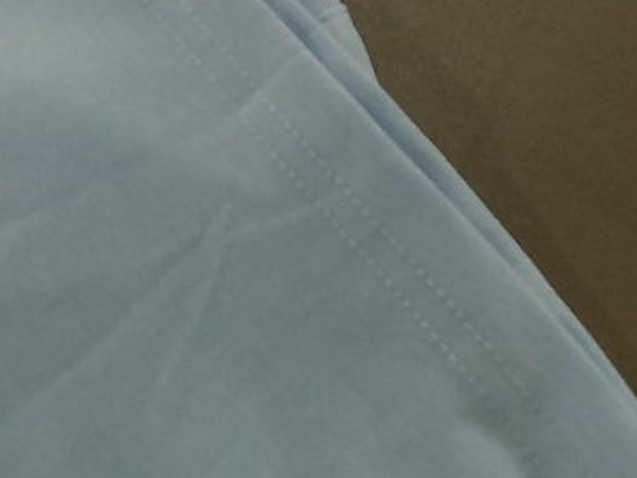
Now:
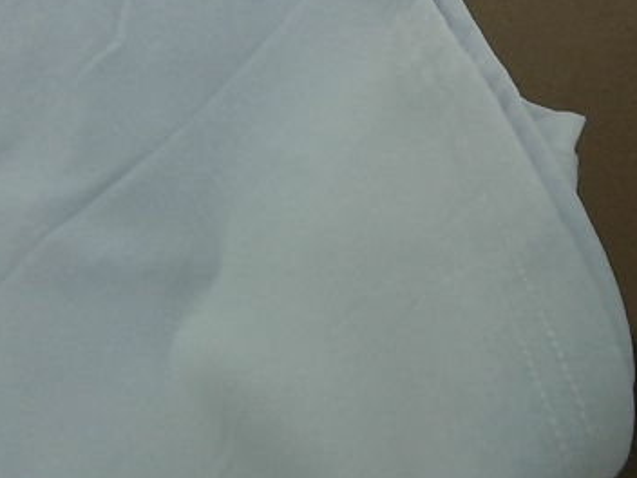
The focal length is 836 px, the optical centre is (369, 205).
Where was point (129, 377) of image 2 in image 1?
out of view
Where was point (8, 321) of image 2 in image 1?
out of view
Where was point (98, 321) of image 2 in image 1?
out of view
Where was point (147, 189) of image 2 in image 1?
out of view
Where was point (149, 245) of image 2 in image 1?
out of view
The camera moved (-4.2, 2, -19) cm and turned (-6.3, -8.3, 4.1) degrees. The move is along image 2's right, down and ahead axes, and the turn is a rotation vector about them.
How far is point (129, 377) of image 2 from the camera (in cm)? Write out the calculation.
Match in image 1: out of view, so can't triangulate
Depth ≈ 38.5 cm
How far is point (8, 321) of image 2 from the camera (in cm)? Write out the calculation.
Match in image 1: out of view, so can't triangulate
Depth ≈ 41.4 cm
